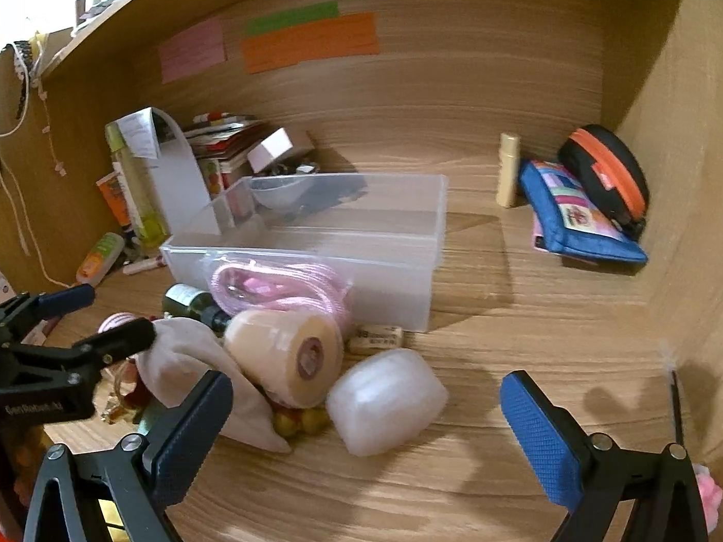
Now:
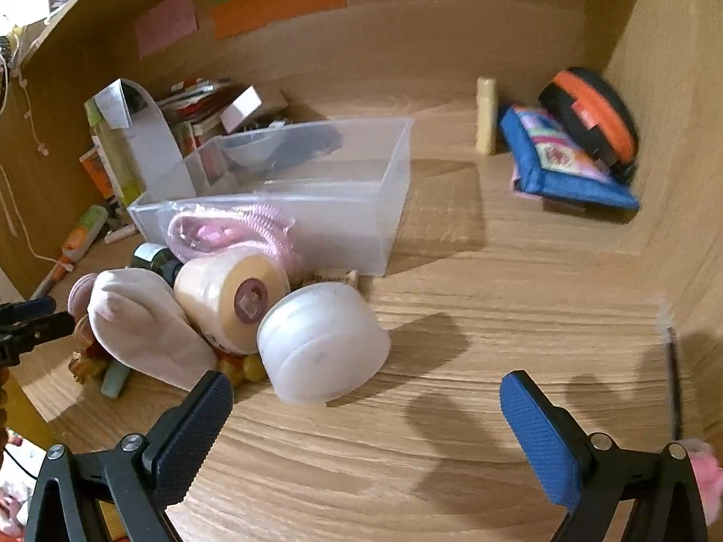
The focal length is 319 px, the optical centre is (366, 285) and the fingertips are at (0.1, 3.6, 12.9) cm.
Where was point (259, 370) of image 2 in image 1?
[318, 423]
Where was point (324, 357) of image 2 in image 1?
[393, 415]
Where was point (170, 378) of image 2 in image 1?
[229, 431]
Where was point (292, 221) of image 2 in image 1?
[349, 283]
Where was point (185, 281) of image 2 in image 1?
[241, 335]
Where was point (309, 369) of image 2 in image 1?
[380, 425]
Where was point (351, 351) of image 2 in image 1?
[420, 409]
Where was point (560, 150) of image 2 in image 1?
[580, 210]
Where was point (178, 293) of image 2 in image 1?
[231, 346]
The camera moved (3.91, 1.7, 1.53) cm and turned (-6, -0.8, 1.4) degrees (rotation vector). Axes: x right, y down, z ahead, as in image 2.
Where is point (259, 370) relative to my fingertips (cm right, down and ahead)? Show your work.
Same point in image 1: (318, 423)
Lens distortion: small
Corrected for the turn = (318, 423) rotated by (6, 0.8, -1.4) degrees = (327, 386)
Parallax in x = 327 - 259 = 68 px
Pixels from centre = 327 - 366 = -39 px
Depth = (focal length × move right - pixels from centre × move ahead) / parallax = (319 × 3.91 - (-39) × 1.53) / 68 = (1247.29 - (-59.67)) / 68 = 1306.96 / 68 = 19.2 cm
Right of the camera ≈ -6.9 cm
Down from the camera ≈ 5.5 cm
From the fingertips = (right, down, depth) - fingertips = (-6.9, 5.5, 19.2) - (0.1, 3.6, 12.9) = (-7.0, 1.9, 6.3) cm
Is that point where the fingertips would close? no
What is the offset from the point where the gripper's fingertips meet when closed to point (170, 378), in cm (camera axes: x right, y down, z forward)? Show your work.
Same point in image 1: (229, 431)
Lens distortion: too large to triangulate
Depth ≈ 15.4 cm
Right of the camera ≈ -11.4 cm
Down from the camera ≈ 5.4 cm
From the fingertips = (right, down, depth) - fingertips = (-11.4, 5.4, 15.4) - (0.1, 3.6, 12.9) = (-11.5, 1.8, 2.5) cm
Is that point where the fingertips would close? no
